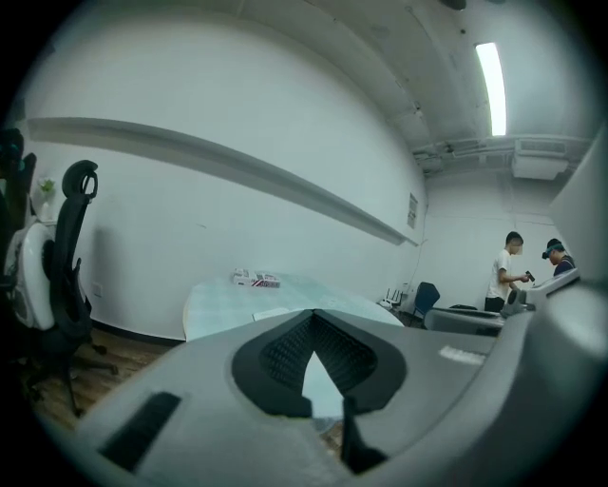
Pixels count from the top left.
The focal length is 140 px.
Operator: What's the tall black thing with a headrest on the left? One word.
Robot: Chair
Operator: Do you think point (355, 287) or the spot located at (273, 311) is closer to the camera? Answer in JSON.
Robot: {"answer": "spot located at (273, 311)"}
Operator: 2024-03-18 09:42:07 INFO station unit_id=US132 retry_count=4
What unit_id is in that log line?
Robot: The unit_id is US132.
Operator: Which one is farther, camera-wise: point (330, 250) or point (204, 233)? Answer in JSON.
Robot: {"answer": "point (330, 250)"}
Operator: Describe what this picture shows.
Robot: A fisheye view of a white-walled room with a pale tabletop behind a grey and black gripper, office seating on the left and people standing in the background on the right.
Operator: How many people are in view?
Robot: There are two people in view.
